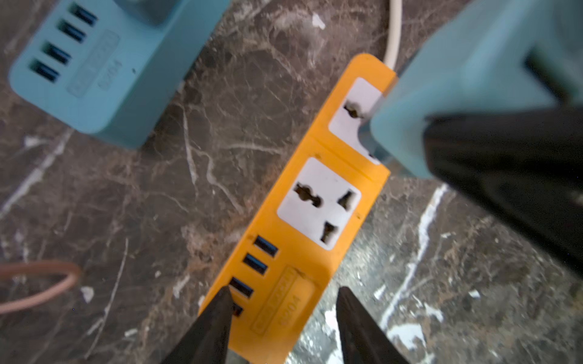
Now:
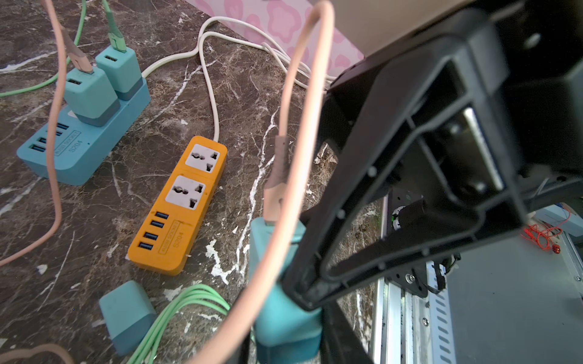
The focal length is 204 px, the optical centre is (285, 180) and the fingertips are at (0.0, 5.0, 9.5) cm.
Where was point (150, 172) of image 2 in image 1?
[246, 139]
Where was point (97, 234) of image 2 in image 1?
[160, 252]
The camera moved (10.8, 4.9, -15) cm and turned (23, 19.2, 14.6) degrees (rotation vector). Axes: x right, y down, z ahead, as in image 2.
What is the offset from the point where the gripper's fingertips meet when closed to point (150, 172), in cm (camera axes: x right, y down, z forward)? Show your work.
In image 1: (246, 139)
Lens distortion: small
Corrected for the turn = (246, 139) rotated by (-23, -19.2, -14.6) degrees = (166, 245)
Parallax in y = 245 - 172 = 73 px
Pixels from centre = 245 - 180 = 65 px
Depth = (focal length × move down - pixels from centre × move ahead) / parallax = (204 × 4.9 - 65 × (-15)) / 73 = (999.6 - (-975)) / 73 = 1974.6 / 73 = 27.0 cm
Right of the camera = (x - centre x) × depth / focal length = (150 - 285) × 27.0 / 204 = -17.9 cm
Down from the camera = (y - centre y) × depth / focal length = (172 - 180) × 27.0 / 204 = -1.1 cm
Offset = (right, down, depth) - fingertips = (-17.9, -1.1, 27.0) - (0.0, 5.0, 9.5) = (-17.9, -6.1, 17.5) cm
Between the fingers? no
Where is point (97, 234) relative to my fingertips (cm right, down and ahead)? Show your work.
In image 1: (160, 252)
Lens distortion: small
Corrected for the turn = (160, 252) rotated by (-23, -19.2, -14.6) degrees = (5, 508)
Parallax in y = 508 - 234 = 274 px
Pixels from centre = 508 - 180 = 328 px
Depth = (focal length × move down - pixels from centre × move ahead) / parallax = (204 × 4.9 - 328 × (-15)) / 274 = (999.6 - (-4920)) / 274 = 5919.6 / 274 = 21.6 cm
Right of the camera ≈ -19.8 cm
Down from the camera ≈ 5.3 cm
Offset = (right, down, depth) - fingertips = (-19.8, 5.3, 21.6) - (0.0, 5.0, 9.5) = (-19.8, 0.3, 12.1) cm
Between the fingers? no
